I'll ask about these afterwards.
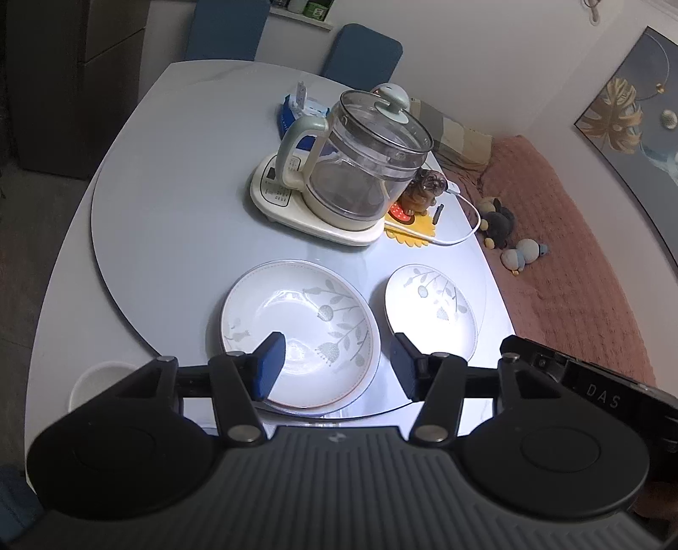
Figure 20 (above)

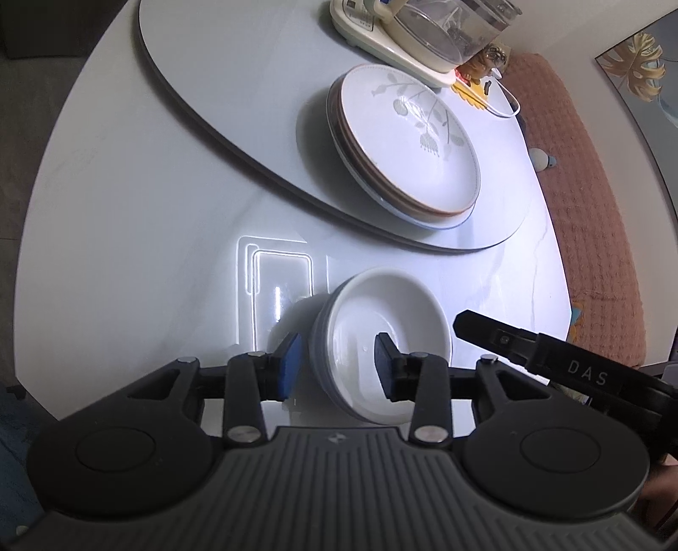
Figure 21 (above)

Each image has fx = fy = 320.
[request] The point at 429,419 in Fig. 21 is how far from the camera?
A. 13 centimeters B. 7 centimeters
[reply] B
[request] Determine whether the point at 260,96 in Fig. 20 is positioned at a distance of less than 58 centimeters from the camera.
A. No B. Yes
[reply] A
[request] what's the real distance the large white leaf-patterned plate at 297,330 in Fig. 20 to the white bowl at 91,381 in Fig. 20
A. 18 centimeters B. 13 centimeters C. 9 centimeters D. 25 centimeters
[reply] D
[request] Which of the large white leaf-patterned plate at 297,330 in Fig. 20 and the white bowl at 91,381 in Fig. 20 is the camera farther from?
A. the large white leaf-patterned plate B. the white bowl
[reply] A
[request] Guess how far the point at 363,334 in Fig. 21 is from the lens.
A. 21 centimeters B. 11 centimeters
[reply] A
